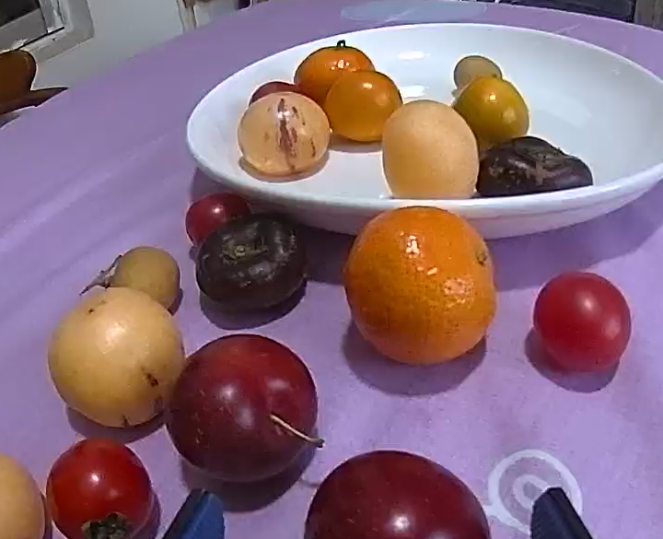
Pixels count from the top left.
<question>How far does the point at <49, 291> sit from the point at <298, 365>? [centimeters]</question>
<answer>16.3 centimeters.</answer>
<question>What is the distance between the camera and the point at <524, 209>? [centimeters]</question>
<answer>17.9 centimeters.</answer>
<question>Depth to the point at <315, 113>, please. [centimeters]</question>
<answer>26.5 centimeters.</answer>
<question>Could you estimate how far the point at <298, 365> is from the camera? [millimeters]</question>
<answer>148 millimeters.</answer>
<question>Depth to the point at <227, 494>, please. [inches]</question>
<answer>5.9 inches.</answer>
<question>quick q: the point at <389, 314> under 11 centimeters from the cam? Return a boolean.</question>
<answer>False</answer>
